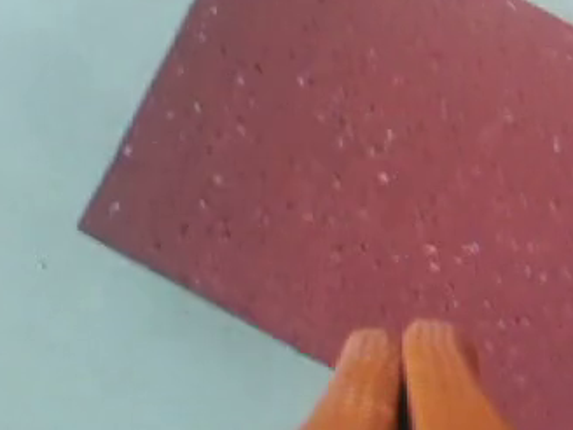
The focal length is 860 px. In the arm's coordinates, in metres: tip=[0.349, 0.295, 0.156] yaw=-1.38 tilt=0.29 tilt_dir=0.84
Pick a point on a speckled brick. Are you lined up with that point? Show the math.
Speckled brick: pixel (552, 235)
Spot straight below the gripper: (476, 223)
Gap right in the picture: about 0.021 m
Gap up in the picture: about -0.002 m
Picture right, in the arm's axes = (cos(yaw), sin(yaw)) = (cos(-1.38), sin(-1.38)) = (0.190, -0.982)
Picture up, in the arm's axes = (-sin(yaw), cos(yaw)) = (0.982, 0.190)
Move = gap right * picture right + gap up * picture up = 0.021 * (0.190, -0.982) + (-0.002) * (0.982, 0.190) = (0.002, -0.021) m
New position = tip + move = (0.349, 0.295) + (0.002, -0.021) = (0.351, 0.274) m
Length of the move = sqrt(0.002^2 + (-0.021)^2) = 0.021 m
Lined up (within 0.02 m)? 0.021 >= 0.02, so no
